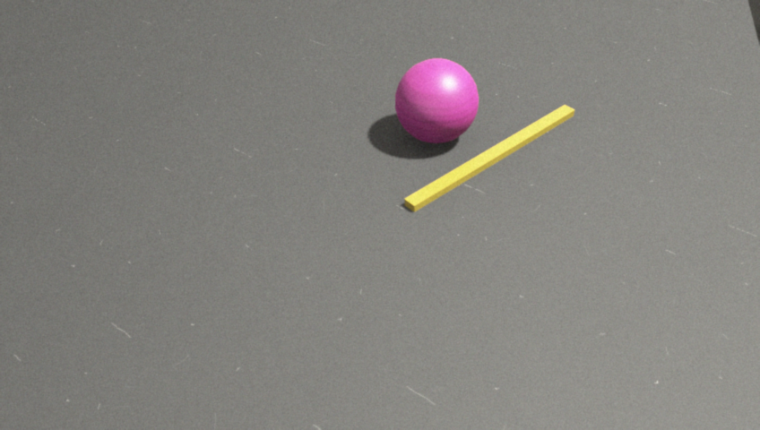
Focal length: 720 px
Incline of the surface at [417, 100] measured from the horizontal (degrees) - 62 degrees
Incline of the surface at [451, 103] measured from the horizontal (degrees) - 62 degrees
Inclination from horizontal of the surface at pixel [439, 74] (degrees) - 20 degrees
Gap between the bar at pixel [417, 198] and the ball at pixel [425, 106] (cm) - 1.9 centimetres
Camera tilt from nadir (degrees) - 49 degrees
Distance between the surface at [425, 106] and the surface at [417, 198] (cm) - 6.2 centimetres
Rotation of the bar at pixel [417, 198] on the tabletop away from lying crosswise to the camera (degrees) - 41 degrees
